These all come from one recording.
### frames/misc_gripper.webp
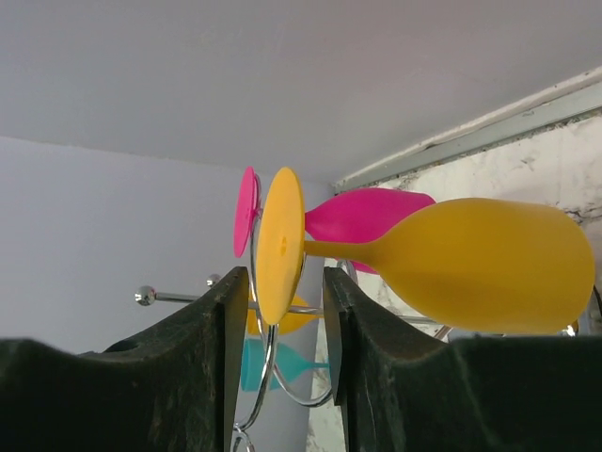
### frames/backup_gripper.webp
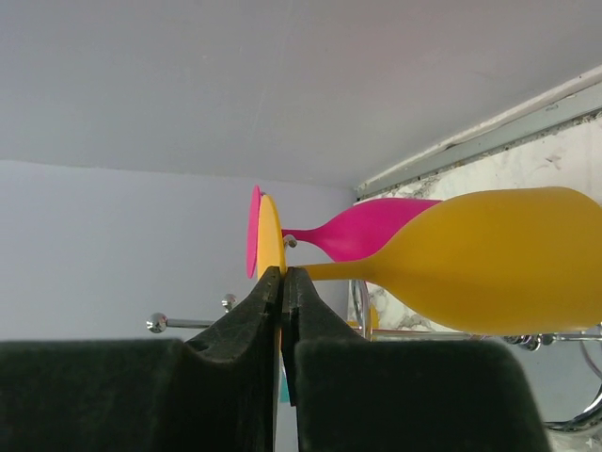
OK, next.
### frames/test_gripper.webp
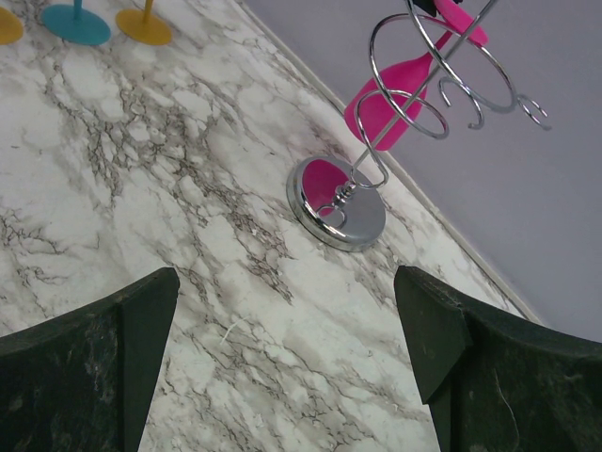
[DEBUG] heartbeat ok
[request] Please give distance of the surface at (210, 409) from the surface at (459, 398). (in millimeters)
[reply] 261 mm
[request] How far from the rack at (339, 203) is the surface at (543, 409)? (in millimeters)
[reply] 423 mm
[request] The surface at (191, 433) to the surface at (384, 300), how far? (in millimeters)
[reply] 262 mm
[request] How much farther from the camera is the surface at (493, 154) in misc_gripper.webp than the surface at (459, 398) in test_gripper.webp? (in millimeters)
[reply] 282 mm
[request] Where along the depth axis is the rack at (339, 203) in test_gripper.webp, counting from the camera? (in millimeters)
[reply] 481 mm
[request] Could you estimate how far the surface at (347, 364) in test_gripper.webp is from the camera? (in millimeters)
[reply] 383 mm
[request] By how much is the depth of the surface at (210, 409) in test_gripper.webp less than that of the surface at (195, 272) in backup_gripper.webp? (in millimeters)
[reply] 446 mm
